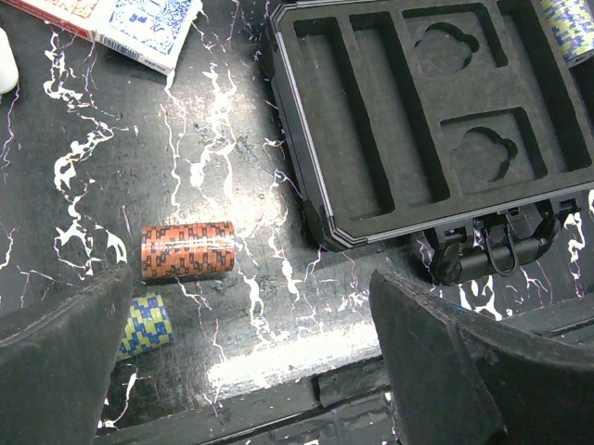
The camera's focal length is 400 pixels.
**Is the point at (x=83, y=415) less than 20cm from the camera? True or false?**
True

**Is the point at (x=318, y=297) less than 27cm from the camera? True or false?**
False

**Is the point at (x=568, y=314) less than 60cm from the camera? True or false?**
True

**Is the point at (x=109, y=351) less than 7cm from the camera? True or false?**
False

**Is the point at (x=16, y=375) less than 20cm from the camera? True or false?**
True

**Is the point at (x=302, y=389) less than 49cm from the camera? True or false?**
True

